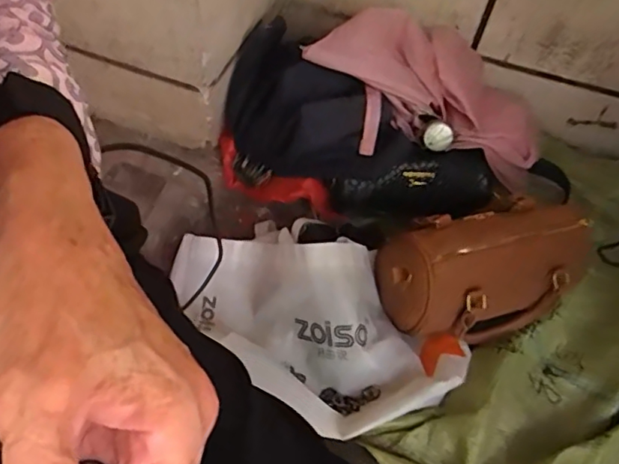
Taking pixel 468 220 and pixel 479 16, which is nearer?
pixel 468 220

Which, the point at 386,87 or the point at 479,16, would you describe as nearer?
the point at 386,87

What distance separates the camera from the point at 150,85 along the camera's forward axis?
754 mm

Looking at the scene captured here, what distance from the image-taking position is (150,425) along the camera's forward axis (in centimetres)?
17.4

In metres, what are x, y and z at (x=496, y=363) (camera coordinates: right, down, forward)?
(0.224, 0.158, 0.668)

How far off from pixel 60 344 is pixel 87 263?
0.094ft

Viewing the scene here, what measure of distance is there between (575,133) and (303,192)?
453mm

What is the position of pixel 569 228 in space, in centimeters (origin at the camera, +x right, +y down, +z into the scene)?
(30.1, -0.4, 64.6)

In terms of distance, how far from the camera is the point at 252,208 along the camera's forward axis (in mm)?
799

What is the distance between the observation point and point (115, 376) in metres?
0.173

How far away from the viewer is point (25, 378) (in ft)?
0.499

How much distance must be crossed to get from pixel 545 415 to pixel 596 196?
366 mm

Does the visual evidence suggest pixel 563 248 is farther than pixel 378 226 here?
No

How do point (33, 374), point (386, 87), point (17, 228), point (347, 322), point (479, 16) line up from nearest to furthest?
point (33, 374) → point (17, 228) → point (347, 322) → point (386, 87) → point (479, 16)

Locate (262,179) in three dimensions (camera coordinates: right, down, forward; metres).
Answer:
(-0.066, -0.074, 0.785)

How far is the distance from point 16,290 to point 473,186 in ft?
2.234

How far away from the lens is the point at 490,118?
77.9 cm

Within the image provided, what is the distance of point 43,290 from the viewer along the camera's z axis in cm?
16.7

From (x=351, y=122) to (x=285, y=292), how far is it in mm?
228

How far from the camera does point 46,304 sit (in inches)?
6.50

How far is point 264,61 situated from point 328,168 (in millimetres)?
195

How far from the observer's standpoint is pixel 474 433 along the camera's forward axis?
2.007 ft

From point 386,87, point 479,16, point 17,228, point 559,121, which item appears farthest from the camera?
point 559,121
